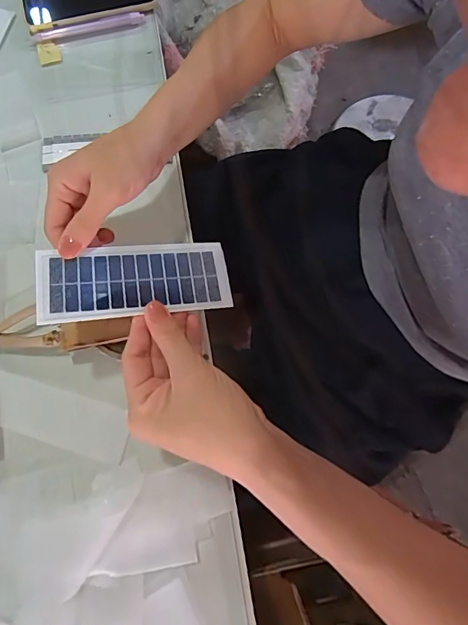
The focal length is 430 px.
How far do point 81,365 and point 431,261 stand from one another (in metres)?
0.295

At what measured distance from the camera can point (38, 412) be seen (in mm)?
384

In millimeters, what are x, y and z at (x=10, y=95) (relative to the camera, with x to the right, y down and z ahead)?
(-250, -241, 403)

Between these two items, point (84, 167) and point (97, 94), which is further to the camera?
point (97, 94)

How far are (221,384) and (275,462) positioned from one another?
0.168 ft

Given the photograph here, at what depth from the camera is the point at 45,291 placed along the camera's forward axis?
0.286 metres

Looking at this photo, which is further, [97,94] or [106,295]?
[97,94]

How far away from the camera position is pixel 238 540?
398mm

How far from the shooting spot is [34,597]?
0.355m

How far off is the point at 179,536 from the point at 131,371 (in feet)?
0.496

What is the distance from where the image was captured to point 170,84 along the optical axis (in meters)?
0.317

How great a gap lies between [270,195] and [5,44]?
1.303 feet

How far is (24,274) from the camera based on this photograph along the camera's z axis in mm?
393

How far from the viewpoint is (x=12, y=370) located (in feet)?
1.261

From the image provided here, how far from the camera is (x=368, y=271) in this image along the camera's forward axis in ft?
1.473

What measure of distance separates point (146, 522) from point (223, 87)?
35.7 centimetres

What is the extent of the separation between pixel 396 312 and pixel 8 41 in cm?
51.3

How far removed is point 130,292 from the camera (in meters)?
0.310

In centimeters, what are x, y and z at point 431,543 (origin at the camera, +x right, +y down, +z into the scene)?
(11.6, 13.3, 35.1)

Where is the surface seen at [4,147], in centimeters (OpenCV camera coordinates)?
(-24.7, -17.6, 40.0)
